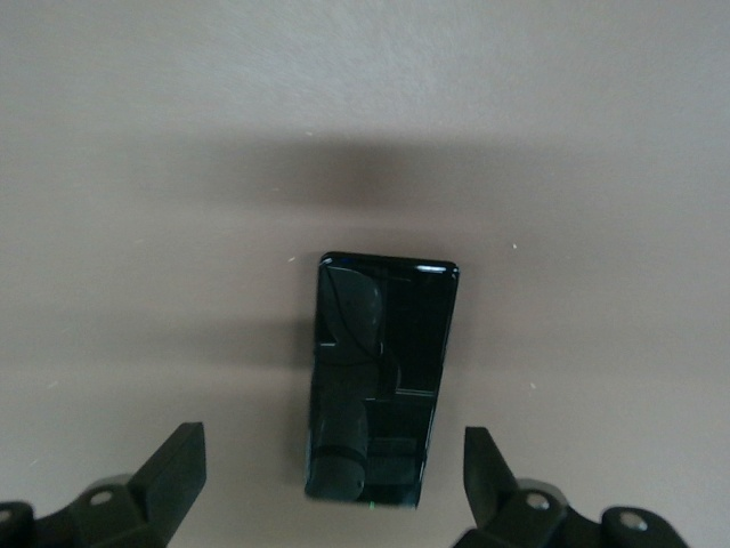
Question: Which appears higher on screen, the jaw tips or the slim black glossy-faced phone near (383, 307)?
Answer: the slim black glossy-faced phone near (383, 307)

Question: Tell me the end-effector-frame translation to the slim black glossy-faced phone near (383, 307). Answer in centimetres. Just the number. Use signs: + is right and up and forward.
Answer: (+2.0, +3.6, +6.7)

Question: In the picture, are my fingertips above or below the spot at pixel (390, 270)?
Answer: below

